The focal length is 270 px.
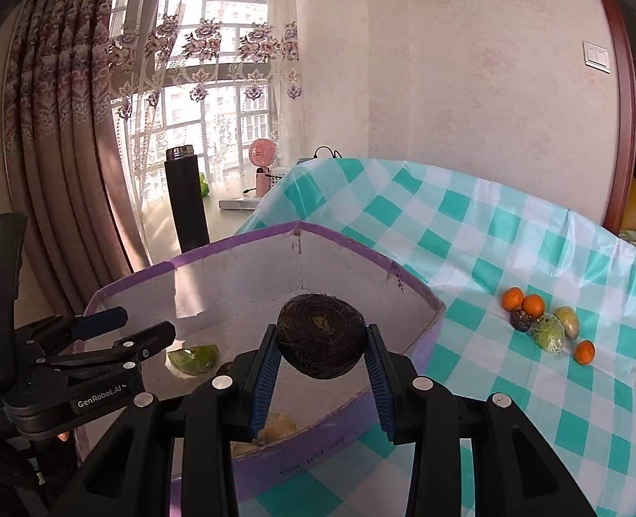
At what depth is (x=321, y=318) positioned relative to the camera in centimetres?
11.2

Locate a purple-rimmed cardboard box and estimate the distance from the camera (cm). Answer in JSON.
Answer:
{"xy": [345, 242], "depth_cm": 32.9}

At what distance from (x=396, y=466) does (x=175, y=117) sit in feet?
3.84

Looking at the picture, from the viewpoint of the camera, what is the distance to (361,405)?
152mm

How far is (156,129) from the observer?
0.79 metres

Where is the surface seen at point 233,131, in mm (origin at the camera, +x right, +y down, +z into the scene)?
(-408, -613, 1141)

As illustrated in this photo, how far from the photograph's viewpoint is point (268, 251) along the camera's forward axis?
37.3 centimetres

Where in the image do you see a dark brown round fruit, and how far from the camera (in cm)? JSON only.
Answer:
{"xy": [321, 336], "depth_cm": 10.7}

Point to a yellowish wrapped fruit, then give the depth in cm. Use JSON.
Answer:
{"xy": [277, 428], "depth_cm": 20.1}

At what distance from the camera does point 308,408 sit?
24.8 centimetres

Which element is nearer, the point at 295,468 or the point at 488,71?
the point at 295,468

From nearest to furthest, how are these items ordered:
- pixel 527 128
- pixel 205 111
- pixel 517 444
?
1. pixel 517 444
2. pixel 527 128
3. pixel 205 111

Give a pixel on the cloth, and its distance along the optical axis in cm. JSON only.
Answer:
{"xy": [472, 247], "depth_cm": 44.7}

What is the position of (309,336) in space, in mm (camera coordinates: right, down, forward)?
(-4, 32, 108)

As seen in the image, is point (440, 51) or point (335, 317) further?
point (440, 51)

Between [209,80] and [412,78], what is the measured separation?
0.78 meters

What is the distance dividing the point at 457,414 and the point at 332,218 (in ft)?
1.30

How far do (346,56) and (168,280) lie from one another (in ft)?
2.94

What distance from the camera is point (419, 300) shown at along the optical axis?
243mm

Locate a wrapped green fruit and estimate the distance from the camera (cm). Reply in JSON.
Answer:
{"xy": [194, 358], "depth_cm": 26.0}

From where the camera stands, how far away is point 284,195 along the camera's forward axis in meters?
0.41

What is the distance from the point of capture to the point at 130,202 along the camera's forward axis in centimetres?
60.7
